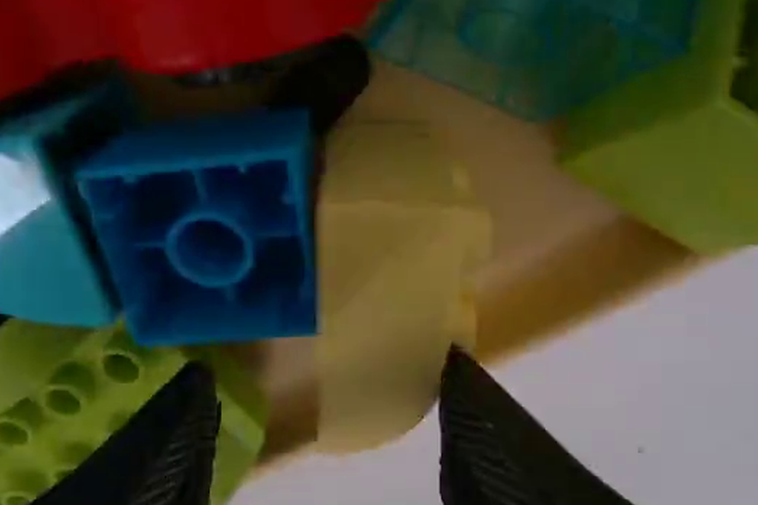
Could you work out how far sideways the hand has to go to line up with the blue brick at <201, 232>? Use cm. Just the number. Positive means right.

-1.9

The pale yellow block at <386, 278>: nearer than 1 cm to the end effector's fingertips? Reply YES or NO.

NO

